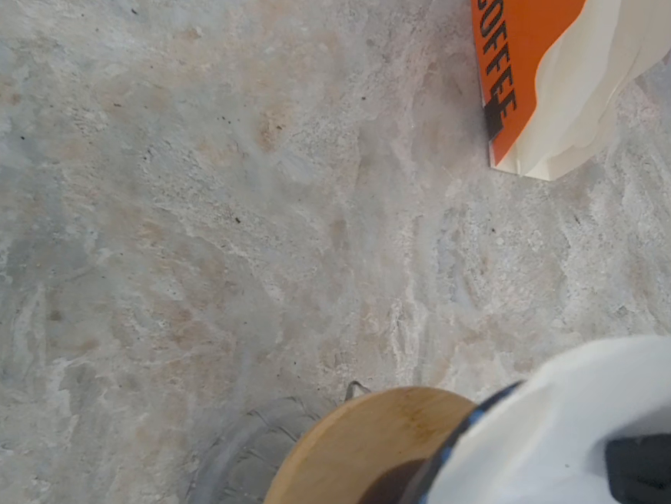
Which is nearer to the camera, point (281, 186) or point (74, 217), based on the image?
point (74, 217)

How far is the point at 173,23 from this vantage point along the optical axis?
11.14 inches

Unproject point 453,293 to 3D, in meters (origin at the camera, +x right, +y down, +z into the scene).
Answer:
(0.070, 0.025, 0.312)

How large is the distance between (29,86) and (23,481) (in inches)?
6.41

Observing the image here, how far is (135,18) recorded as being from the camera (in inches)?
10.81

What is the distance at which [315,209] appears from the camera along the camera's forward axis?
0.288 m

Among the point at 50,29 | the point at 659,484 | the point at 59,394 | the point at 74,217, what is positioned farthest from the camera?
the point at 50,29

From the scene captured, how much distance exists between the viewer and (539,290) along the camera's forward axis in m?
0.343

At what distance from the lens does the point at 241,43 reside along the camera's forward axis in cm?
29.8

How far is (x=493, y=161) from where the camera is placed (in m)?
0.352

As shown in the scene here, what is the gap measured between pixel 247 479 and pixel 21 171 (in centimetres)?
16.4

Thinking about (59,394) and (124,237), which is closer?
(59,394)

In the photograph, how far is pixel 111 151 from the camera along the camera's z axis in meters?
0.249

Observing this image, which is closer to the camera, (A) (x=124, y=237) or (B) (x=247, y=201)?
(A) (x=124, y=237)

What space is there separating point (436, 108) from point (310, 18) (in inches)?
3.71

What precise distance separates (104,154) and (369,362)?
16.3 cm

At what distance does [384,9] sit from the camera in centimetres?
35.2

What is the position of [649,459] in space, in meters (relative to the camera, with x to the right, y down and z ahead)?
(0.066, 0.041, 0.107)

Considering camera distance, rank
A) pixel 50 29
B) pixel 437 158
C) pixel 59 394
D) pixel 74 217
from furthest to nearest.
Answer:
1. pixel 437 158
2. pixel 50 29
3. pixel 74 217
4. pixel 59 394

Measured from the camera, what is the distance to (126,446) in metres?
0.214

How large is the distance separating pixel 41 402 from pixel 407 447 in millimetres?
154

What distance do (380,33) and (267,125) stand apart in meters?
0.107

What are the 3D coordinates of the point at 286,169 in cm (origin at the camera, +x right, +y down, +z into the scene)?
(-2.7, -4.0, 28.7)
